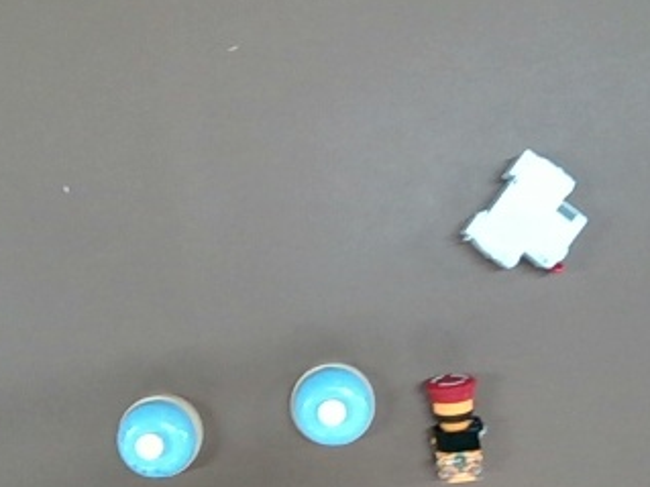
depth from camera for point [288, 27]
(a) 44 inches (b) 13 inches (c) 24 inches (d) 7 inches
c
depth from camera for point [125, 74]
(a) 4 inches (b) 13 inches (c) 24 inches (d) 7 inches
c
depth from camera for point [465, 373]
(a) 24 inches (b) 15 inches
a
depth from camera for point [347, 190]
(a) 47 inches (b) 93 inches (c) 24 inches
c
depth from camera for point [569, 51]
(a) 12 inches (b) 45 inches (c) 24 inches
c
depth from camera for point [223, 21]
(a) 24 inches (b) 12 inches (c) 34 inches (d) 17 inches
a
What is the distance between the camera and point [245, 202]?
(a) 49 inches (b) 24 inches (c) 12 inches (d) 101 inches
b
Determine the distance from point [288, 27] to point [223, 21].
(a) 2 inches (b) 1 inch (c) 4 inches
a
